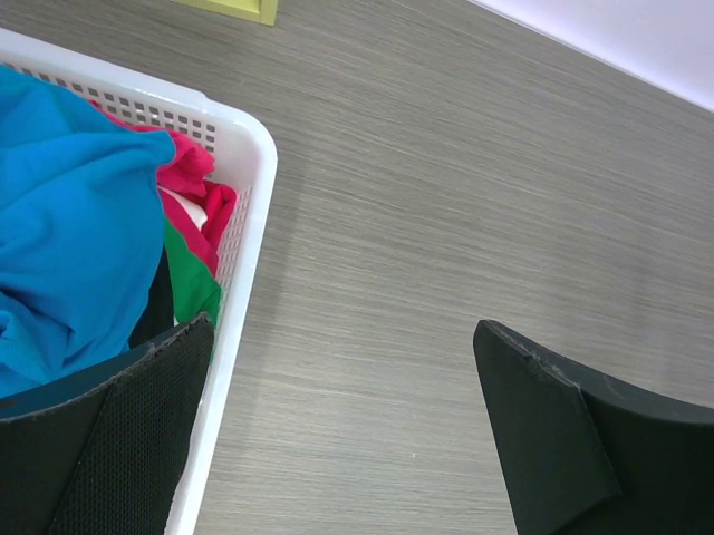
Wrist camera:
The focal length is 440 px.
tool tip to the blue shirt at pixel (68, 223), distance please
Answer:
15.4 cm.
tool tip to the white basket at pixel (252, 147), distance please
Answer:
22.4 cm.
